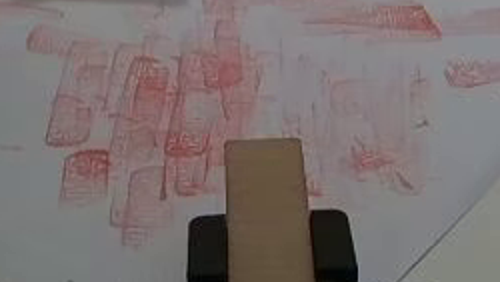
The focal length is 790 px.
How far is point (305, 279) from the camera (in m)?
0.153
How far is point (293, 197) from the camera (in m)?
0.164
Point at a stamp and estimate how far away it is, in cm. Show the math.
Pixel: (265, 203)
Endpoints: (226, 266), (312, 263)
Size in pixels = sqrt((312 - 226)^2 + (266 - 263)^2) = 86 px
Real size: about 1.7 cm
Distance from the camera = focal length * real size / size in pixels = 790 * 1.7 / 86 = 15.6 cm
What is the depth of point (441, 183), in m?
0.213
